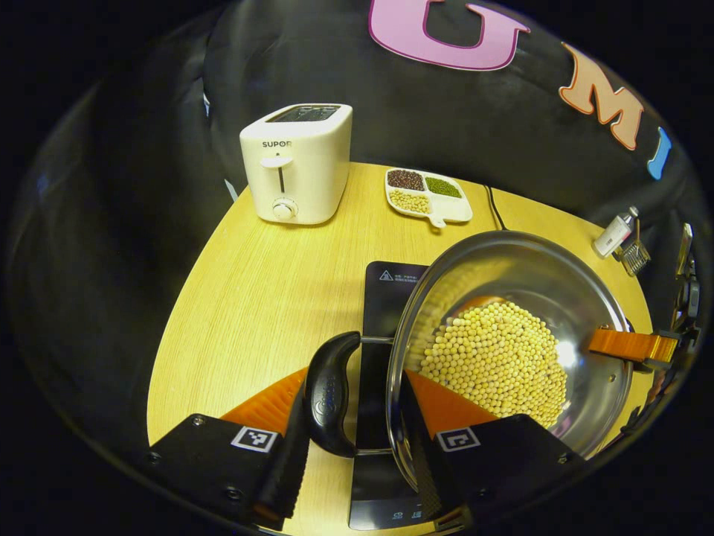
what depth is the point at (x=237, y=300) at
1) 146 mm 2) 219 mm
2

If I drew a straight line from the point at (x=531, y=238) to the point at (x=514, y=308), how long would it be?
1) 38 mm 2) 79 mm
2

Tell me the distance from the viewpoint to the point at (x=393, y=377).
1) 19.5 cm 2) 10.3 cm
2

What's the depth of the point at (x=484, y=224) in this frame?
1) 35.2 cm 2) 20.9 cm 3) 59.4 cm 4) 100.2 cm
1

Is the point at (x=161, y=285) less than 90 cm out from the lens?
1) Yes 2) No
1

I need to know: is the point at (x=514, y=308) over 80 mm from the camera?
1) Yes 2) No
1

